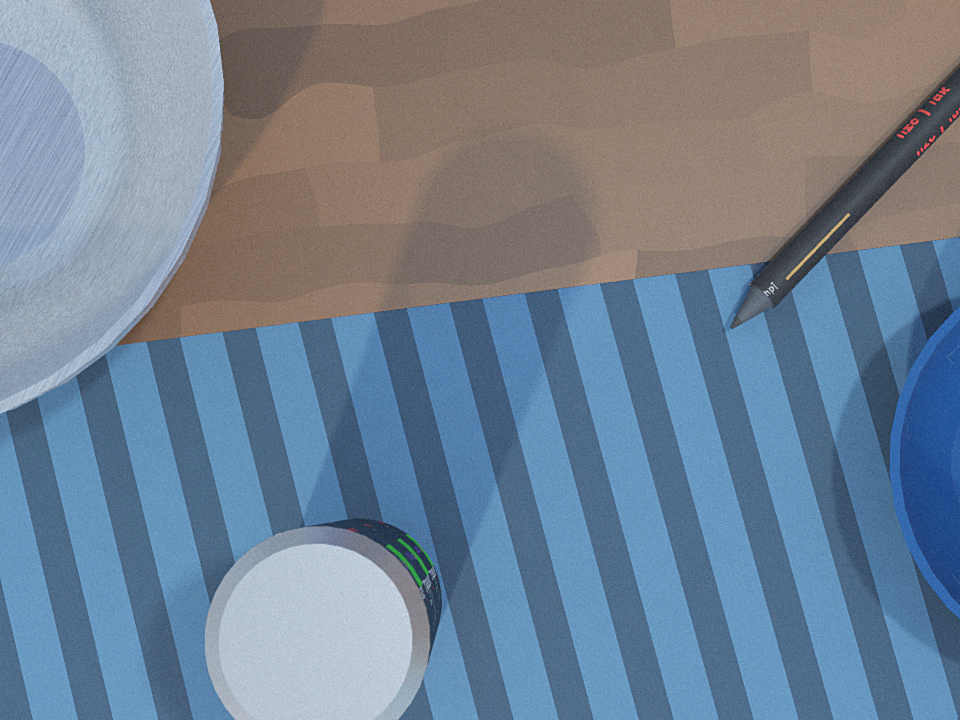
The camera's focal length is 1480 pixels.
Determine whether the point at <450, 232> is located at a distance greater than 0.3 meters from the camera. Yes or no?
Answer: Yes
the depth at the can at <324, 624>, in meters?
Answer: 0.343 meters
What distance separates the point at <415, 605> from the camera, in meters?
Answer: 0.346 meters
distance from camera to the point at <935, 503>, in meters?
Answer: 0.469 meters
